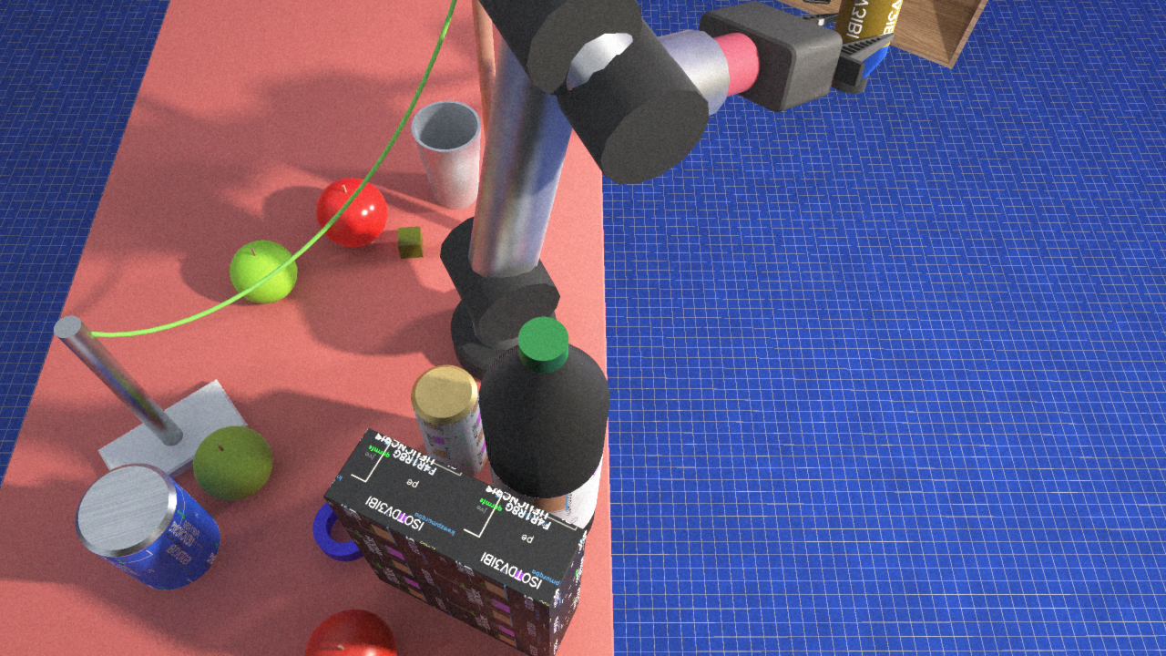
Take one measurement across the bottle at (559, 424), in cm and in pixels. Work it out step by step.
True size ≈ 8.1 cm
Opposite edges: (481, 414), (605, 431)
Size in pixels = √((605 - 481)² + (431 - 414)²) = 125 px
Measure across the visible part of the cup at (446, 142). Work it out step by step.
True size ≈ 11.3 cm
Opposite edges: (446, 100), (446, 208)
Size in pixels = 208 - 100 = 108 px
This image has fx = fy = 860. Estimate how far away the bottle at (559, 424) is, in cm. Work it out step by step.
Distance = focal length · true size / size in pixels = 860 · 8.1 / 125 = 55.7 cm
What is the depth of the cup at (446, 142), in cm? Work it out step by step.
Distance = focal length · true size / size in pixels = 860 · 11.3 / 108 = 90.0 cm
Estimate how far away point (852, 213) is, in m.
1.888
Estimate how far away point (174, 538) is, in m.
0.667
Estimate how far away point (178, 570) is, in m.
0.700
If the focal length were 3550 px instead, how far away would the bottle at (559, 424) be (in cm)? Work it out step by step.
Distance = focal length · true size / size in pixels = 3550 · 8.1 / 125 = 230.0 cm
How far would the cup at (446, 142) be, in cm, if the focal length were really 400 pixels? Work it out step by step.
Distance = focal length · true size / size in pixels = 400 · 11.3 / 108 = 41.9 cm
